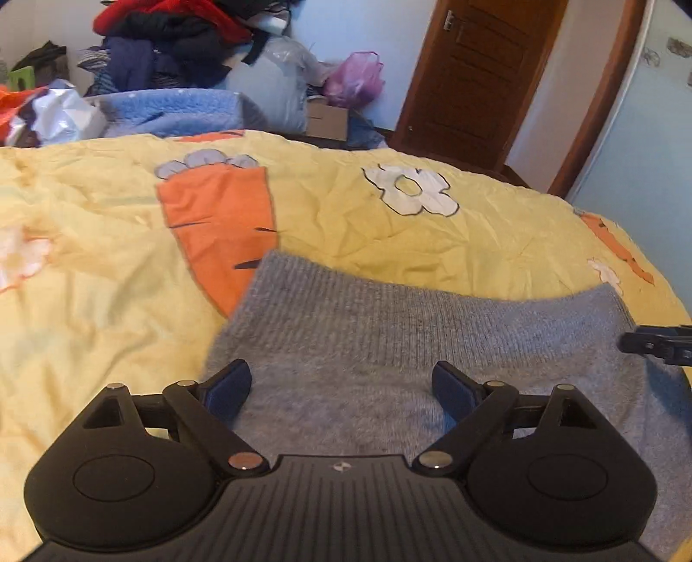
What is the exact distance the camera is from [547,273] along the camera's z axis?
0.883ft

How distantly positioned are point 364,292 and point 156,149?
256mm

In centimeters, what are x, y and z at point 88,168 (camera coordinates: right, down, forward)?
(-23.5, -11.2, 21.9)

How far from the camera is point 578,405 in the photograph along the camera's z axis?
0.070m

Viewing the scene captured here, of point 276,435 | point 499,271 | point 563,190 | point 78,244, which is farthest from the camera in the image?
point 563,190

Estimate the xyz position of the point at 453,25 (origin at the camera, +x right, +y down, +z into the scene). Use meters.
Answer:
(0.663, -1.538, 1.338)

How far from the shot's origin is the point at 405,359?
0.169 meters

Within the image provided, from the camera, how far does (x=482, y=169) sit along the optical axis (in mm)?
2030

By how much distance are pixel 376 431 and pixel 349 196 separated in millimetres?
195

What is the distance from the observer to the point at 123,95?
1.205 feet

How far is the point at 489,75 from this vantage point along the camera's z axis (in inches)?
61.75

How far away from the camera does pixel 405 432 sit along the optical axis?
0.131 metres

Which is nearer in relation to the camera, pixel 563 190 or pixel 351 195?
pixel 351 195

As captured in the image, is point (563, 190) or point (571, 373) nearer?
point (571, 373)

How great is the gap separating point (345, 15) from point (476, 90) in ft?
3.073

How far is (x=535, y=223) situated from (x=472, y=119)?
190.4cm

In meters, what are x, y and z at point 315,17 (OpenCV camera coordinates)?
(-0.135, -1.496, 1.321)

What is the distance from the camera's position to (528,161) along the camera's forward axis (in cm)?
182.1

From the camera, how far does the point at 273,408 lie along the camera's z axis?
0.132 m

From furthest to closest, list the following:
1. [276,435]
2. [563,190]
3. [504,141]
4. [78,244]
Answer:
[504,141] > [563,190] > [78,244] > [276,435]

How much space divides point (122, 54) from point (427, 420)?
4.368 feet

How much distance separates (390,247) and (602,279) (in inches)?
11.60

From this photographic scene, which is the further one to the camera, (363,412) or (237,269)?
(237,269)
